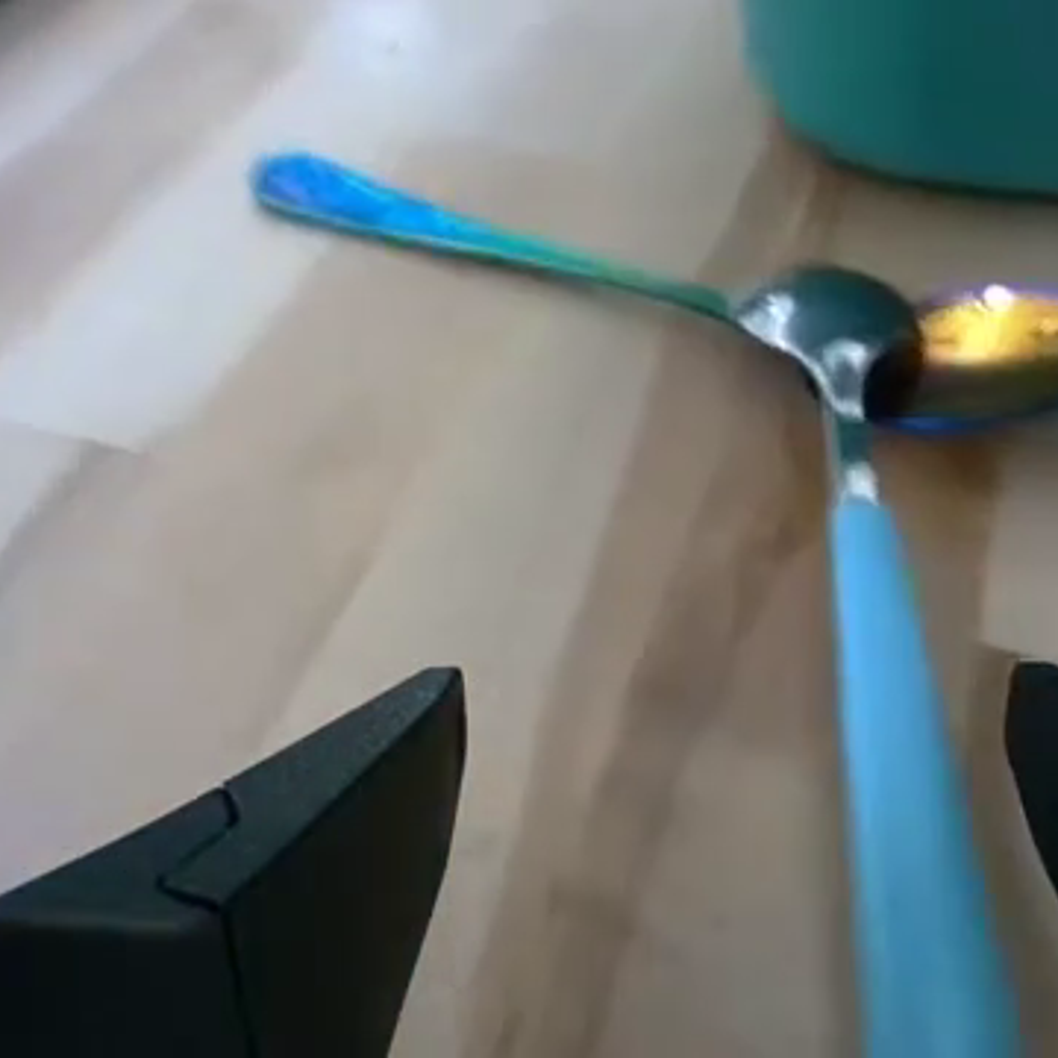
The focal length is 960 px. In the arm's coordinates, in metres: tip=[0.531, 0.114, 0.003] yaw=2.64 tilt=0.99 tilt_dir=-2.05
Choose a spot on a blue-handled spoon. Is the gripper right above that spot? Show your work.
Blue-handled spoon: at (894, 733)
Going straight down, the gripper lands at: (737, 762)
Offset right in the image ≈ 0.017 m
Offset up in the image ≈ -0.001 m
Image right, in the arm's axes = (cos(yaw), sin(yaw)) = (cos(2.64), sin(2.64)) = (-0.877, 0.481)
Image up, in the arm's axes = (-sin(yaw), cos(yaw)) = (-0.481, -0.877)
Move = offset right × image right + offset up × image up = 0.017 × (-0.877, 0.481) + (-0.001) × (-0.481, -0.877) = (-0.014, 0.009) m
Goal = tip + move = (0.531, 0.114) + (-0.014, 0.009) = (0.517, 0.123) m
Length of the move = √((-0.014)² + 0.009²) = 0.017 m
Lined up (within 0.02 m)? 0.017 < 0.02, so yes
